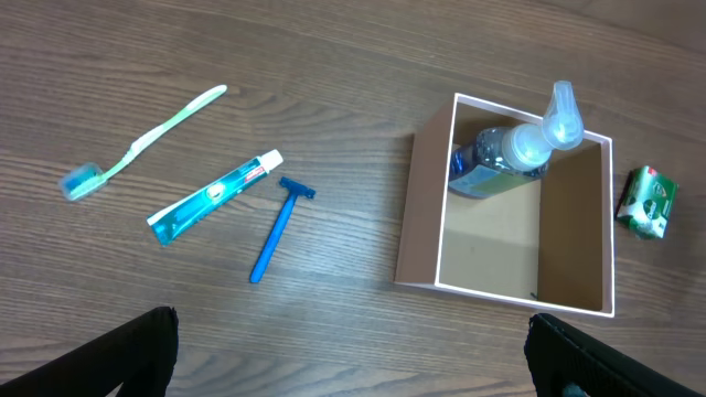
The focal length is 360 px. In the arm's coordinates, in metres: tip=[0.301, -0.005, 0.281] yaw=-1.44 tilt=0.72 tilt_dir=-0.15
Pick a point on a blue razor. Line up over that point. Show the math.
Blue razor: pixel (298, 189)
Going straight down, the gripper lands at: (285, 294)
Error right in the image ≈ 0.006 m
Error up in the image ≈ 0.110 m
Image right, in the arm's axes = (cos(yaw), sin(yaw)) = (cos(-1.44), sin(-1.44)) = (0.130, -0.991)
Image up, in the arm's axes = (-sin(yaw), cos(yaw)) = (0.991, 0.130)
Move = error right × image right + error up × image up = 0.006 × (0.130, -0.991) + 0.110 × (0.991, 0.130) = (0.110, 0.008) m
New position = tip + move = (0.301, -0.005) + (0.110, 0.008) = (0.411, 0.003) m
Length of the move = √(0.110² + 0.008²) = 0.110 m
Lined up before moving (within 0.02 m)? 0.110 ≥ 0.02, so no
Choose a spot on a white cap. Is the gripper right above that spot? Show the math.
White cap: pixel (270, 159)
Going straight down, the gripper lands at: (285, 294)
Error right in the image ≈ -0.024 m
Error up in the image ≈ 0.138 m
Image right, in the arm's axes = (cos(yaw), sin(yaw)) = (cos(-1.44), sin(-1.44)) = (0.130, -0.991)
Image up, in the arm's axes = (-sin(yaw), cos(yaw)) = (0.991, 0.130)
Move = error right × image right + error up × image up = -0.024 × (0.130, -0.991) + 0.138 × (0.991, 0.130) = (0.134, 0.042) m
New position = tip + move = (0.301, -0.005) + (0.134, 0.042) = (0.435, 0.037) m
Length of the move = √(0.134² + 0.042²) = 0.140 m
Lined up (within 0.02 m)? 0.140 ≥ 0.02, so no
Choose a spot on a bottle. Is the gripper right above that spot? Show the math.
Bottle: pixel (501, 161)
Going straight down, the gripper lands at: (285, 294)
Error right in the image ≈ 0.188 m
Error up in the image ≈ 0.126 m
Image right, in the arm's axes = (cos(yaw), sin(yaw)) = (cos(-1.44), sin(-1.44)) = (0.130, -0.991)
Image up, in the arm's axes = (-sin(yaw), cos(yaw)) = (0.991, 0.130)
Move = error right × image right + error up × image up = 0.188 × (0.130, -0.991) + 0.126 × (0.991, 0.130) = (0.149, -0.170) m
New position = tip + move = (0.301, -0.005) + (0.149, -0.170) = (0.450, -0.175) m
Length of the move = √(0.149² + (-0.170)²) = 0.226 m
Lined up (within 0.02 m)? 0.226 ≥ 0.02, so no
